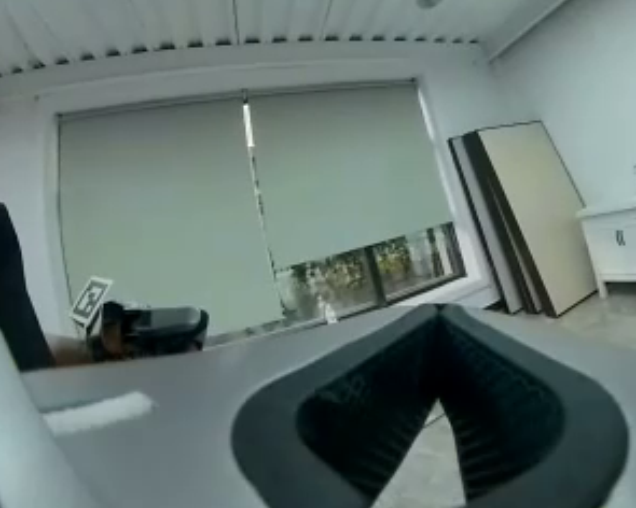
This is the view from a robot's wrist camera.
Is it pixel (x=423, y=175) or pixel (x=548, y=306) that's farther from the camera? Pixel (x=423, y=175).
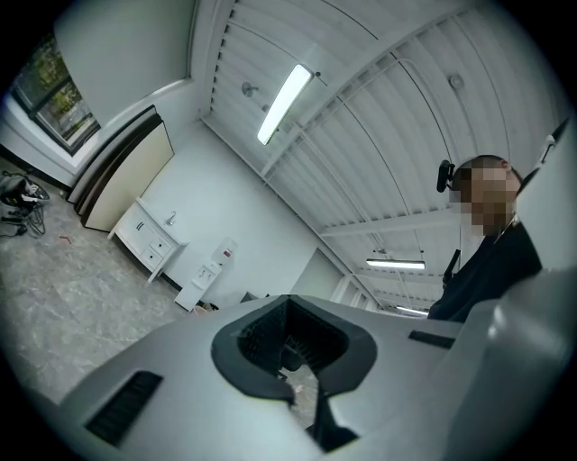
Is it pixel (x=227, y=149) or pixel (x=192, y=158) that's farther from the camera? Pixel (x=227, y=149).
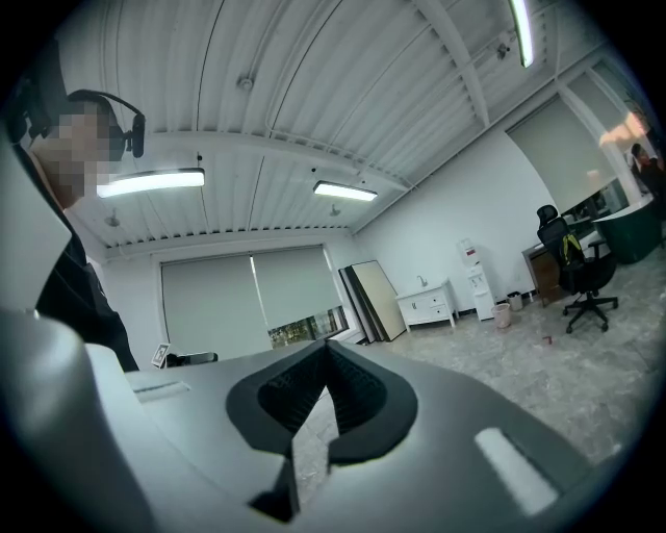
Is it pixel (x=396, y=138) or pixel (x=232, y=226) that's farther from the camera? Pixel (x=232, y=226).
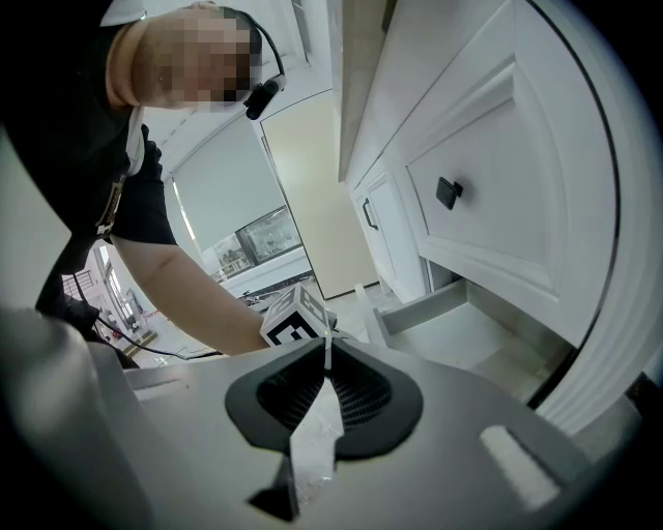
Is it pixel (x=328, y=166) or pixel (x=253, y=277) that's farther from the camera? Pixel (x=253, y=277).
